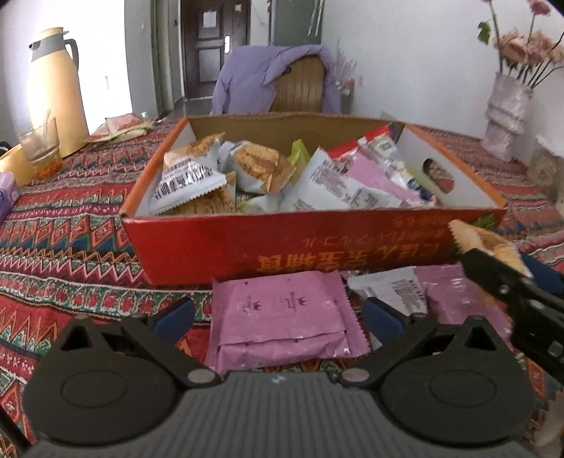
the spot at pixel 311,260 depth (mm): 189
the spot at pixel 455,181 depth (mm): 257
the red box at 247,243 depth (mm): 169
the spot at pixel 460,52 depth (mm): 666
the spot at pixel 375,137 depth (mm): 279
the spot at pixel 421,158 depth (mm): 318
